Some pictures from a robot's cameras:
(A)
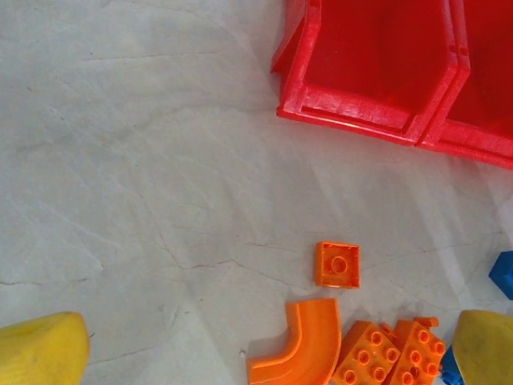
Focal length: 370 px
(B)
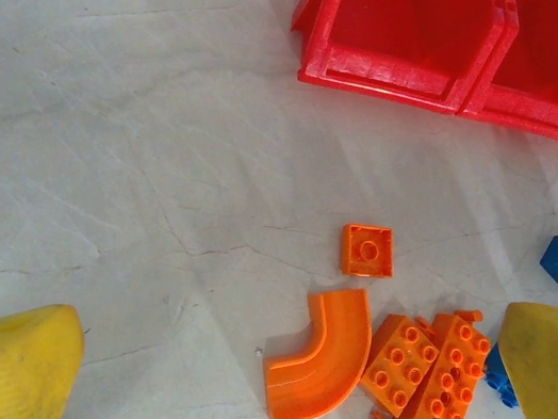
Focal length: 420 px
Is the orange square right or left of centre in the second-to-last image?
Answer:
Right
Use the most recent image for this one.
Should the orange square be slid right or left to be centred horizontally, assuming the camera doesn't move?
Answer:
Left
